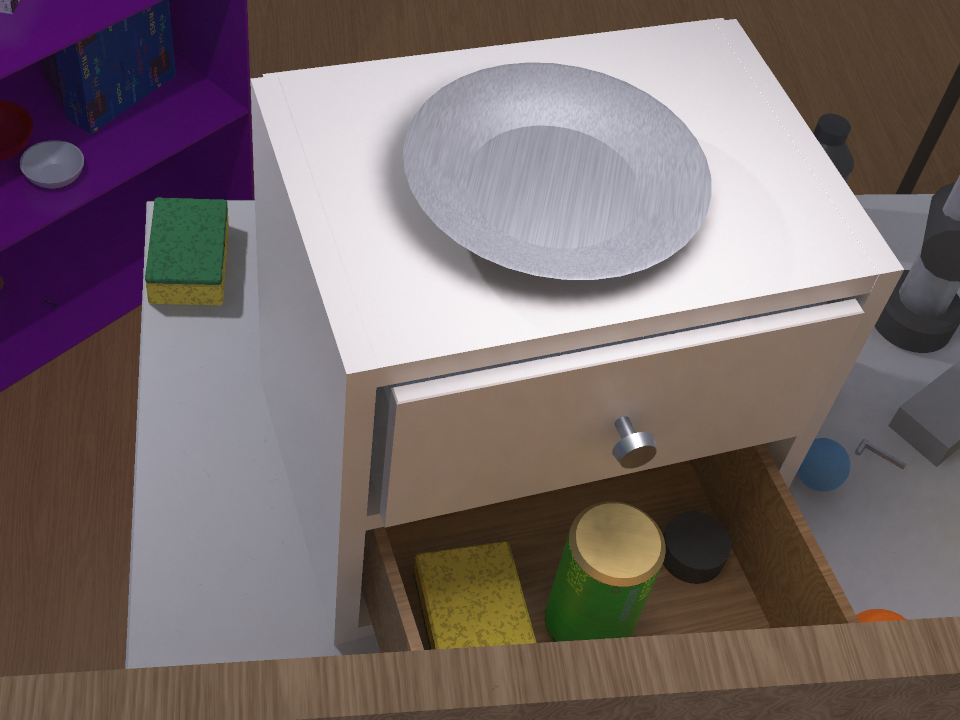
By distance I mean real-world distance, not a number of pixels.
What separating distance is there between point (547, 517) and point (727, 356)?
0.280m

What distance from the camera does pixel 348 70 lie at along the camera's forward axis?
34.64 inches

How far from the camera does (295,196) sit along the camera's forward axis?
802 millimetres

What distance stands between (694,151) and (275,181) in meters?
0.265

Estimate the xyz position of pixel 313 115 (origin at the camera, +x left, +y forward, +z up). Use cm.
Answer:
(10.6, 84.9, 15.6)

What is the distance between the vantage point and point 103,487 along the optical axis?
209.2 cm

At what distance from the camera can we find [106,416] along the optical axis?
7.135ft

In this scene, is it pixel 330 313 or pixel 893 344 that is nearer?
pixel 330 313

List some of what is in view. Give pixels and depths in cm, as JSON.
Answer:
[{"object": "can", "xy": [604, 573], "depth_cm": 87.6}, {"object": "ball", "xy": [825, 465], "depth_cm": 107.9}]

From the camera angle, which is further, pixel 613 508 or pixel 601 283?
pixel 613 508

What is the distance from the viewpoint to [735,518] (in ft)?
3.368

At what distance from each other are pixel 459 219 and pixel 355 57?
82.82 inches

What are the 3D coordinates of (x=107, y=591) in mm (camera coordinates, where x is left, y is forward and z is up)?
(555, 1982, -345)

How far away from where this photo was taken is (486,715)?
41.4 centimetres

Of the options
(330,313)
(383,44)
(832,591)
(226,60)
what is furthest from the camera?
(383,44)

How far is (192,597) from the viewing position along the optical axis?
99.0 centimetres

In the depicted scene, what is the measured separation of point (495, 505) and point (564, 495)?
0.057 m

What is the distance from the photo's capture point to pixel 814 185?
859 mm
